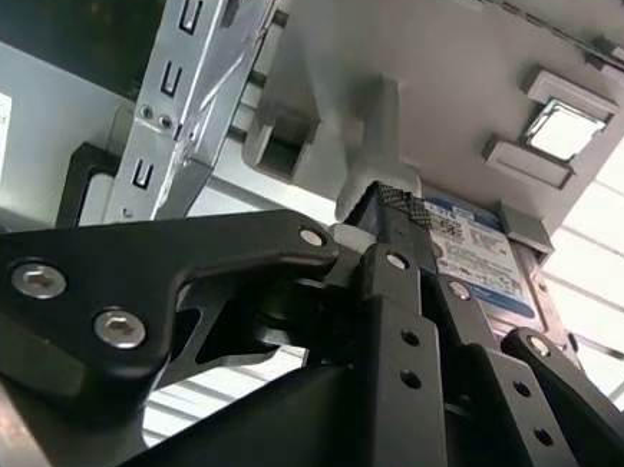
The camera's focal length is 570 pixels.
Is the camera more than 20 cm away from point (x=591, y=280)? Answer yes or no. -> yes
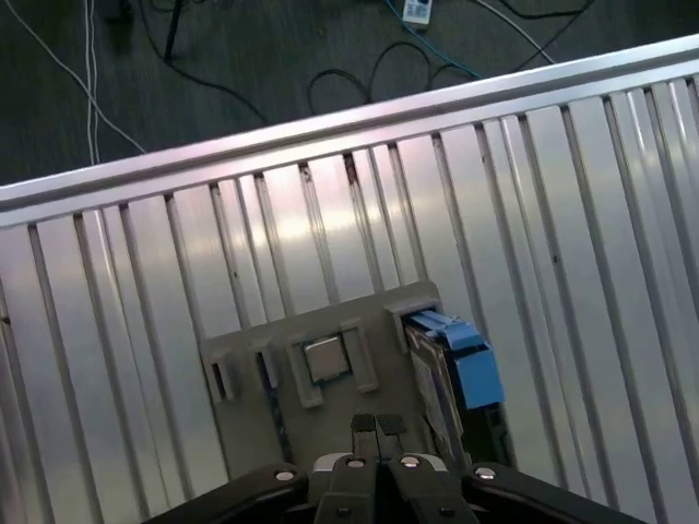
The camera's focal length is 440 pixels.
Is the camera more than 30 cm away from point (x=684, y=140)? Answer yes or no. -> yes
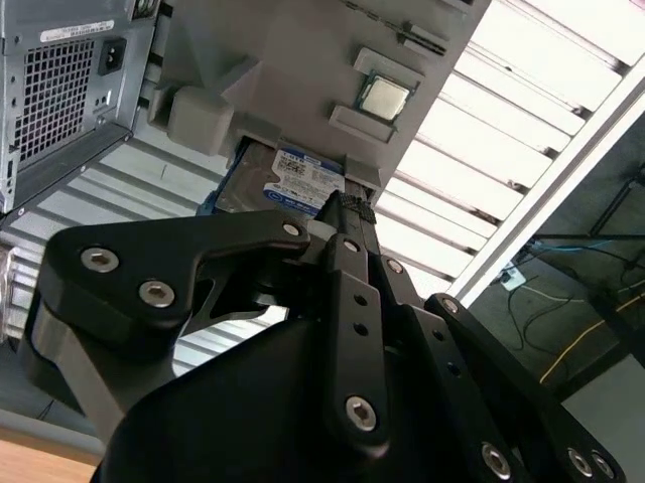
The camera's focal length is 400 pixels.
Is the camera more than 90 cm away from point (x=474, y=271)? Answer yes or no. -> no
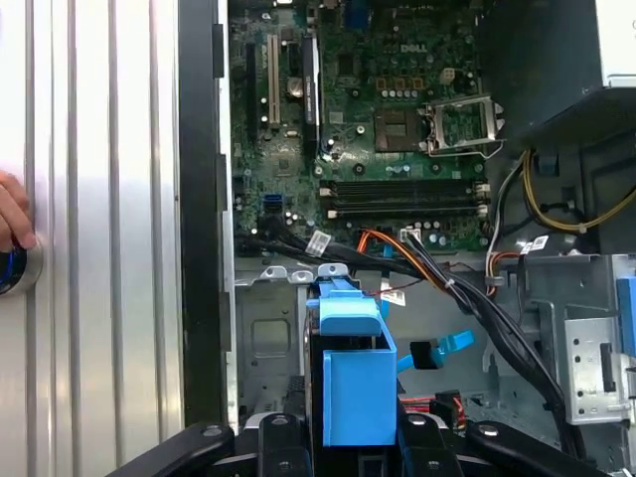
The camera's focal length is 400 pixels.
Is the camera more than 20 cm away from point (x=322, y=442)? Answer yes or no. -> no
